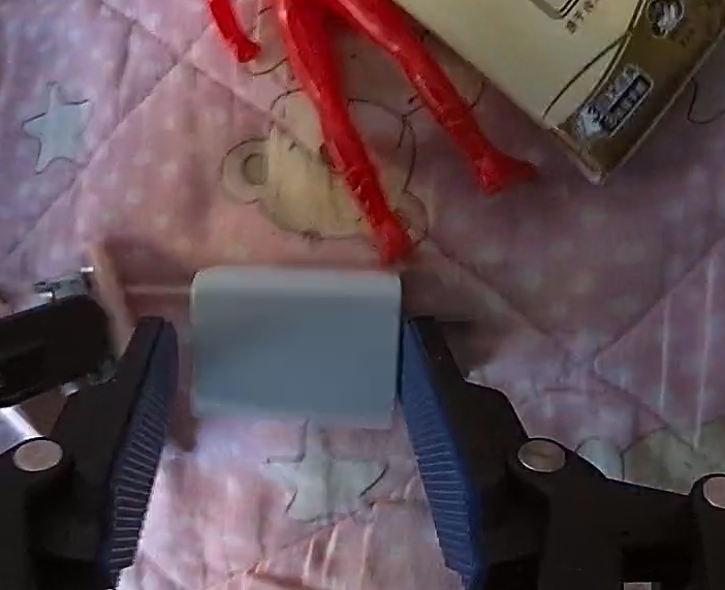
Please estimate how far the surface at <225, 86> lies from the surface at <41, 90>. About 6.6cm.
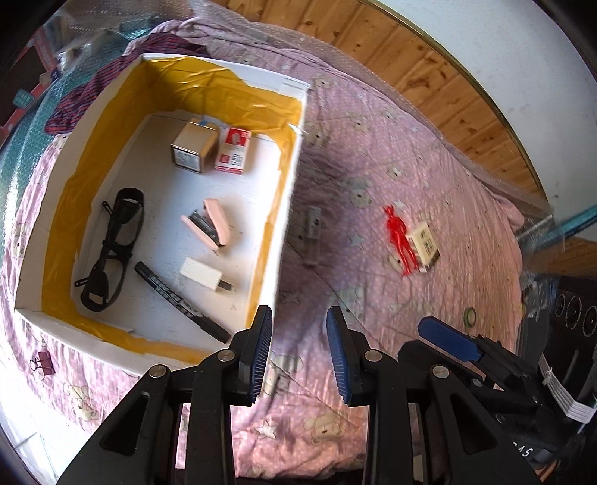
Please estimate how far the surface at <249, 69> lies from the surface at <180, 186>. About 16.6cm.
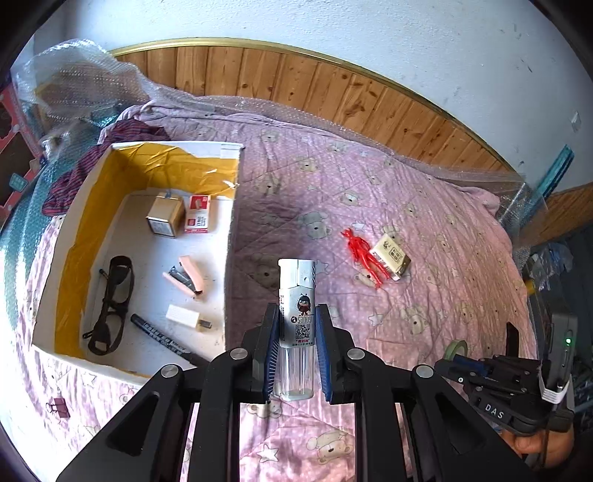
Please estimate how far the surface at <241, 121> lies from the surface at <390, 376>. About 62.8cm.
